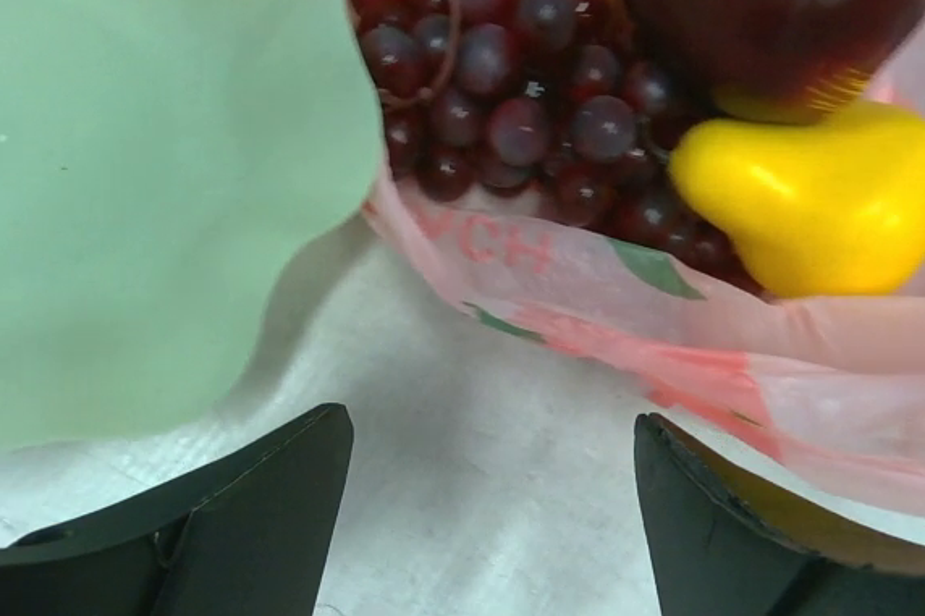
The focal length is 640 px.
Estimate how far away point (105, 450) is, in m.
0.202
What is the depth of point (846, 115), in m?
0.197
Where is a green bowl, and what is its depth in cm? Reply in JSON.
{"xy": [188, 122], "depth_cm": 21.9}
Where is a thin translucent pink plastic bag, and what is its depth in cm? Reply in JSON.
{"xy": [893, 401], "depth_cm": 17.6}
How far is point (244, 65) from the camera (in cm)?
22.6
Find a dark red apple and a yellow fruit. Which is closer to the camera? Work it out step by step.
Dark red apple: pixel (778, 37), depth ≈ 16.4 cm
Yellow fruit: pixel (832, 207), depth ≈ 18.7 cm
Compare the depths: 16.4 < 18.7
Answer: dark red apple
